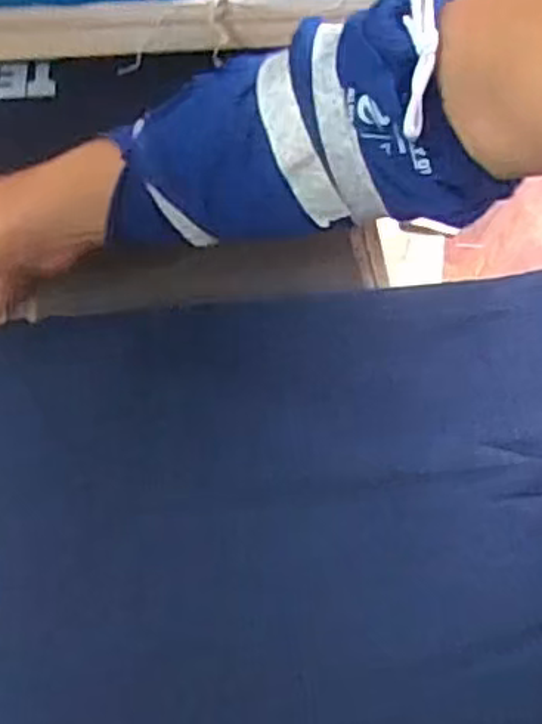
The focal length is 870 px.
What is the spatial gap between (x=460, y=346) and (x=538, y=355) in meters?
0.043

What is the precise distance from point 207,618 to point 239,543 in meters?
0.034

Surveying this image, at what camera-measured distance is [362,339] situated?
47.3cm

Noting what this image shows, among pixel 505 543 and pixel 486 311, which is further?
pixel 486 311

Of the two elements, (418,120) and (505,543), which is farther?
(505,543)

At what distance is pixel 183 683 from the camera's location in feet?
1.304

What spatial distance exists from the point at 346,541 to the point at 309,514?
0.069 feet

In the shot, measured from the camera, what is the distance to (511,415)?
458 mm

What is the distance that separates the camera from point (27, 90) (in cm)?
55.0

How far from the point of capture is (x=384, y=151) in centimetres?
37.1

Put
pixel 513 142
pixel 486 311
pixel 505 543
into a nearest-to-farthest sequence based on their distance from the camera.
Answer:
1. pixel 513 142
2. pixel 505 543
3. pixel 486 311

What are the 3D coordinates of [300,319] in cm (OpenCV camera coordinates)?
(1.7, -2.4, 47.7)

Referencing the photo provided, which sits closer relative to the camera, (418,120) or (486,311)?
(418,120)

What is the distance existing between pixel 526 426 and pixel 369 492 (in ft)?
0.300

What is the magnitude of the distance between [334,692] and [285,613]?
0.123 ft

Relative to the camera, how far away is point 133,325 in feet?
1.541

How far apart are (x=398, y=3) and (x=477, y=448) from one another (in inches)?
8.84

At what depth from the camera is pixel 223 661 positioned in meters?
0.402

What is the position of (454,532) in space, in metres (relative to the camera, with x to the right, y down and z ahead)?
(0.089, 0.079, 0.433)

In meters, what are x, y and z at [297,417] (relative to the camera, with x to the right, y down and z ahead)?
(0.014, 0.026, 0.449)

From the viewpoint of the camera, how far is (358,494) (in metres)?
0.436

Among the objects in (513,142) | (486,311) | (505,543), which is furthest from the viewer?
(486,311)

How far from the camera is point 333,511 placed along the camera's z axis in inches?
17.00
